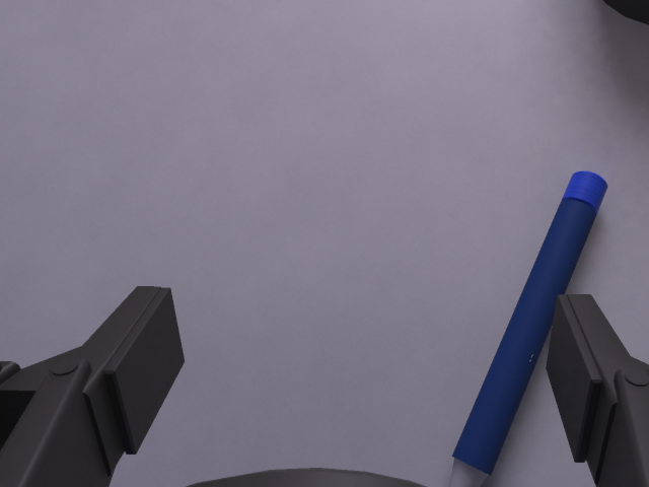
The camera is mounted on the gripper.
What's the depth of the marker near (526, 332) in this frame (centimeters)? Number only.
17.5
What's the depth of the surface at (560, 155) in this frame (centimeters)? Number only.
20.6
What's the depth of the surface at (106, 303) in this frame (centimeters)? Number only.
19.8
What's the depth of the surface at (37, 258) in this frame (centimeters)? Number only.
20.5
Check whether the surface at (106, 303) lies right of the TCP. Reply YES or NO.
NO
I'm trying to aim at the marker near (526, 332) — tell me the sideways and up/down shift. Report lengths in centimeters. Number only. Count right and down as positive.
4.5, 1.4
